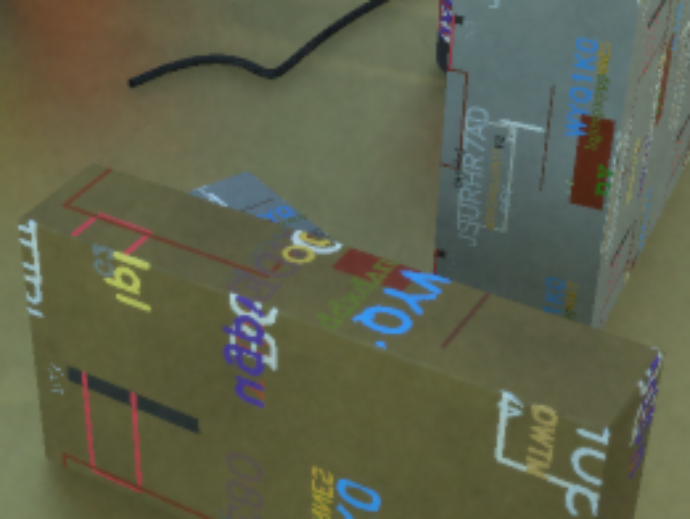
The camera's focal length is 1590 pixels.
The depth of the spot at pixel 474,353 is 40.0 centimetres.
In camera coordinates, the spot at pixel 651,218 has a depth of 60.3 centimetres.
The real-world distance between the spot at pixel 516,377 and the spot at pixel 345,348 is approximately 4.4 centimetres.
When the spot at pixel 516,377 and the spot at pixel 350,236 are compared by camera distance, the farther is the spot at pixel 350,236.
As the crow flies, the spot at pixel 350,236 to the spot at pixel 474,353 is 21.0 centimetres.
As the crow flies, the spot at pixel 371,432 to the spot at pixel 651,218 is 22.1 centimetres.
